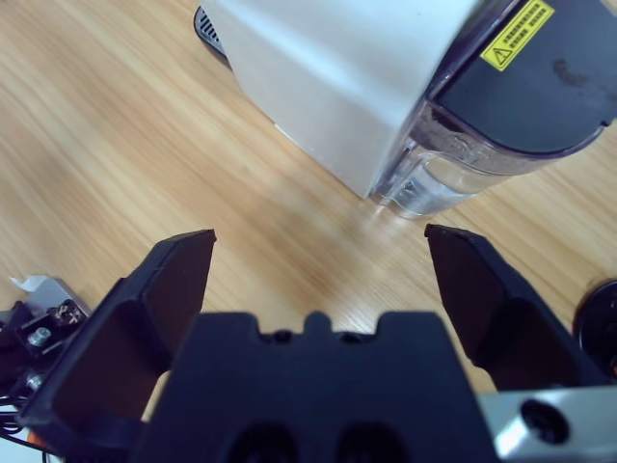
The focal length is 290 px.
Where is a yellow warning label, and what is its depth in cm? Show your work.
Location: (519, 36)
Opposite edges: (507, 24), (527, 42)
Span in the image = √((527 − 507)² + (42 − 24)²) = 27 px
Real span ≈ 1.2 cm
Distance from the camera = focal length × real span / span in the image = 290 × 1.2 / 27 = 12.9 cm
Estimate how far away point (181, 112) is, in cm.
31.1
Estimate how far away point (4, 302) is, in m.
0.294
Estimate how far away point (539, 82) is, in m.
0.126
